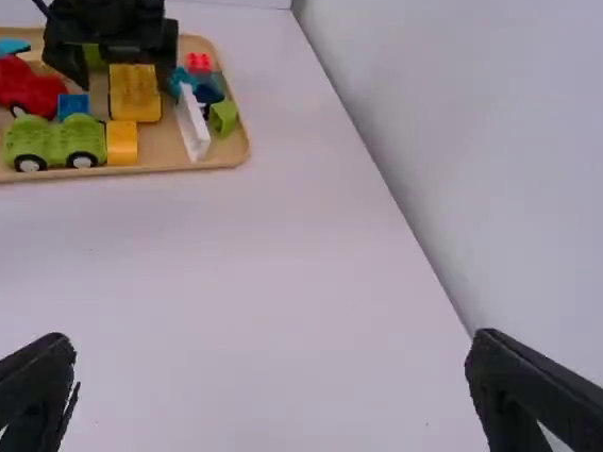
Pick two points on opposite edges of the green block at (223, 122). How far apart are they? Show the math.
True span ≈ 4.4 cm
Endpoints: (223, 101), (223, 137)
Span in the image = 137 − 101 = 36 px
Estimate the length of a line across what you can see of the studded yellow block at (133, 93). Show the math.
True span ≈ 5.4 cm
Endpoints: (110, 93), (157, 93)
Span in the image = 157 − 110 = 47 px
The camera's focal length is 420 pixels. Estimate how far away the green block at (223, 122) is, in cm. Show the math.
Depth = focal length × true span ÷ span in the image = 420 × 4.4 ÷ 36 = 51.3 cm
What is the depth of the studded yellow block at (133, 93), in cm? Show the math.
Depth = focal length × true span ÷ span in the image = 420 × 5.4 ÷ 47 = 48.3 cm
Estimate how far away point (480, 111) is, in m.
0.42
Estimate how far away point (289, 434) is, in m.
0.32
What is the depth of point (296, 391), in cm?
34.5
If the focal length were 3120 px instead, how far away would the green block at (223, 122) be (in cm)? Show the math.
Depth = focal length × true span ÷ span in the image = 3120 × 4.4 ÷ 36 = 381.3 cm
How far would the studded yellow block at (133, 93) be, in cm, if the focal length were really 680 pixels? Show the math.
Depth = focal length × true span ÷ span in the image = 680 × 5.4 ÷ 47 = 78.1 cm
